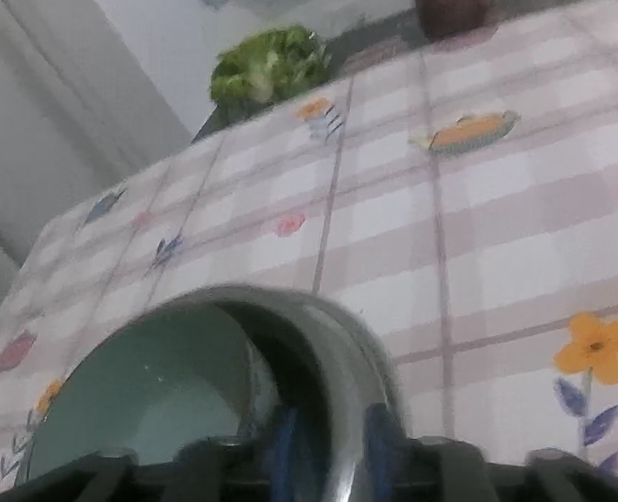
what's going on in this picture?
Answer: a robot gripper is over a green bowl sitting in a shiny metal one on a checked, flowery tablecloth, with some leafy greens in the background.
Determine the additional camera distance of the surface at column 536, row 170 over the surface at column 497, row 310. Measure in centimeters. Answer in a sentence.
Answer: The camera's distance to the surface at column 536, row 170 is greater than its distance to the surface at column 497, row 310 by 5 cm.
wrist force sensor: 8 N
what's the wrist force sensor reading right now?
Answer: the wrist force sensor reads 8 N.
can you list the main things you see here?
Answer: bowls, a patterned tablecloth, leafy greens, gripper fingers
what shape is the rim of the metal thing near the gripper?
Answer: its rim is round.
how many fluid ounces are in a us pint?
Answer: 16 fluid ounces
